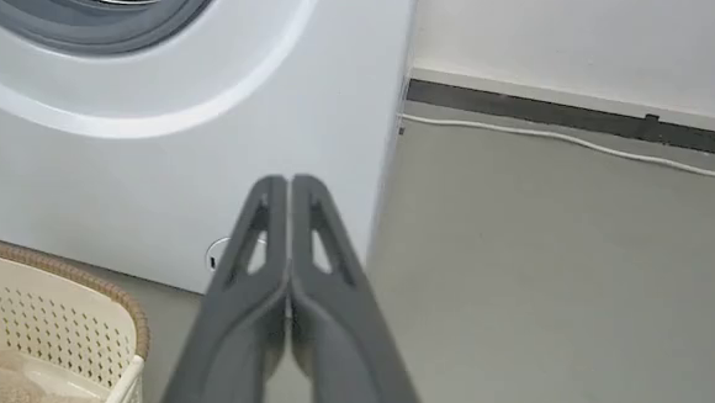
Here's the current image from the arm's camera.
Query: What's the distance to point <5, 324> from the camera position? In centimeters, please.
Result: ~59.2 cm
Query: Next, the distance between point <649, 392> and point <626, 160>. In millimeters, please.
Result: ~433 mm
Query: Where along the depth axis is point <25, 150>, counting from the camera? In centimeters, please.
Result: ~58.2 cm
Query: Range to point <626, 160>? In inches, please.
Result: ~40.4 in
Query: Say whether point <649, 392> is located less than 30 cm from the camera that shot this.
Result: Nope
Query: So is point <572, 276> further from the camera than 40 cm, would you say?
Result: Yep
